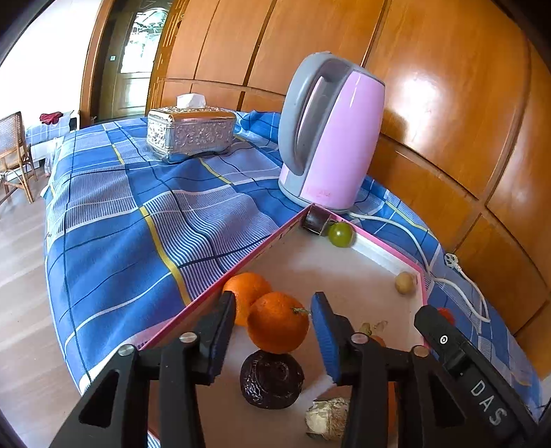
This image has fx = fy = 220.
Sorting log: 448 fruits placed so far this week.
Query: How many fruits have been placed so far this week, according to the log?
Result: 448 fruits
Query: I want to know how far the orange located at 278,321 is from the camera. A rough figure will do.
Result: about 11 cm
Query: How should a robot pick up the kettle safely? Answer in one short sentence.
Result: Grip it firmly by its grey handle and keep it upright in case it holds hot water.
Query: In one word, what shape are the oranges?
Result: Round
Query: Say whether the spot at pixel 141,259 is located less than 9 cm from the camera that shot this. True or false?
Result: false
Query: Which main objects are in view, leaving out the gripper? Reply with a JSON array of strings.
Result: ["kettle", "tissue box", "tray", "oranges", "dark wrinkled fruit", "green fruit", "striped cloth", "white cable", "chair"]
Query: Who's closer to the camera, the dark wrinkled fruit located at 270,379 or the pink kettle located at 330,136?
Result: the dark wrinkled fruit
